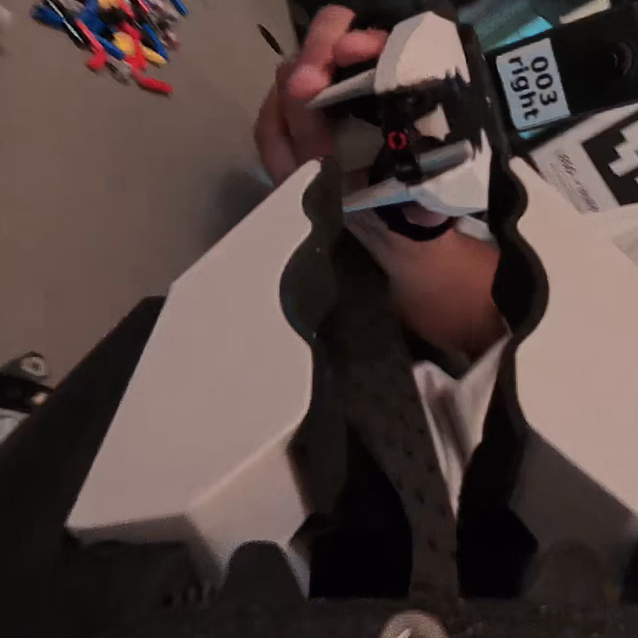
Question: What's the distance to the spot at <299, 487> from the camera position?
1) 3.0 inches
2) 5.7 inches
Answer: 1

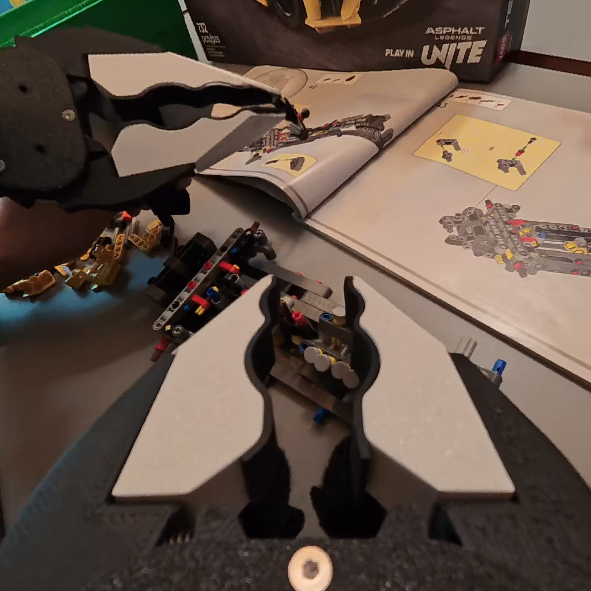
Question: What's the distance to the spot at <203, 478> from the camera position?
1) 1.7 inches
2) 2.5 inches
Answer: 2

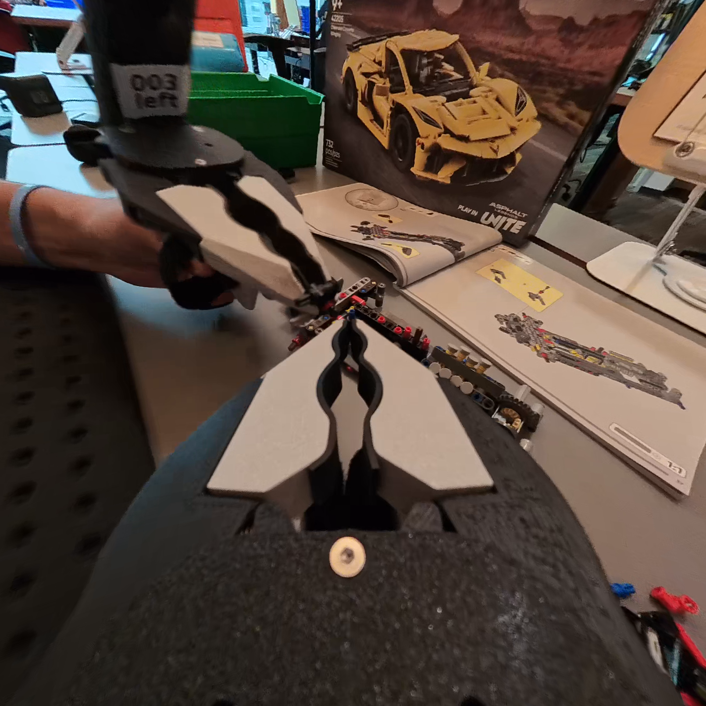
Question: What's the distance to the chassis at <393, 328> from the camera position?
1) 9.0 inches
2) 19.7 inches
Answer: 1

